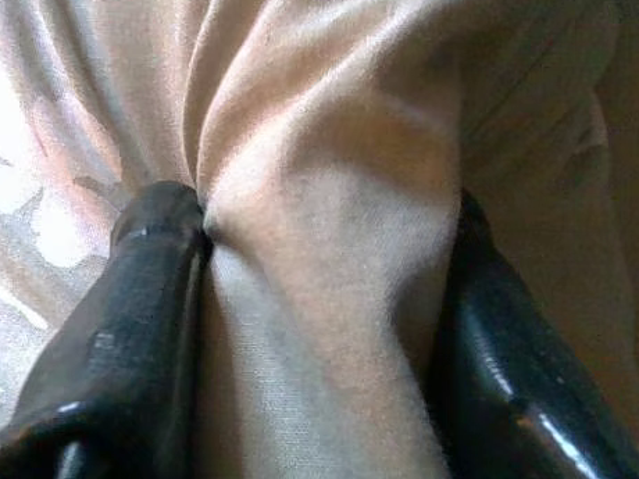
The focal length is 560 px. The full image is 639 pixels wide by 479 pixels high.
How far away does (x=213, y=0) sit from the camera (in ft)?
0.26

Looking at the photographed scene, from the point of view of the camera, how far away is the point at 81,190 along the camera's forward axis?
0.333 feet

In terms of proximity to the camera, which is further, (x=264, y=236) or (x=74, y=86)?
(x=74, y=86)

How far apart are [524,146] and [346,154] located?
4.4cm

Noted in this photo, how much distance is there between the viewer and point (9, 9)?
103 mm

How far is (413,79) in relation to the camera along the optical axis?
67mm

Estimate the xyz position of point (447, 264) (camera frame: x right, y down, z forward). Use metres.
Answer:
(0.014, 0.003, 0.063)

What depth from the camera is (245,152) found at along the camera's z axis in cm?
7.1

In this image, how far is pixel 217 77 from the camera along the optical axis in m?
0.08

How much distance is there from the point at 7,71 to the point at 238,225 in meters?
0.07

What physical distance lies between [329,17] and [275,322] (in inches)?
1.45

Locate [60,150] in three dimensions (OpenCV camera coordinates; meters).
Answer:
(-0.049, -0.017, 0.103)

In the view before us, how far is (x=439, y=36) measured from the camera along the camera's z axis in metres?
0.07

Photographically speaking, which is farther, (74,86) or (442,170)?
(74,86)

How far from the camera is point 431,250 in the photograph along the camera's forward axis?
62 millimetres

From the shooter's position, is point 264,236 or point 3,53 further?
point 3,53

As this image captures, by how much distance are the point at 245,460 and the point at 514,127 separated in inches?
2.57

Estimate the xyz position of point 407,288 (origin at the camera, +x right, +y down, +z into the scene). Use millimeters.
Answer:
(9, 5, 61)

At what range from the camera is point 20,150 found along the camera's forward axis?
0.343 ft

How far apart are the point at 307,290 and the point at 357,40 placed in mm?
30
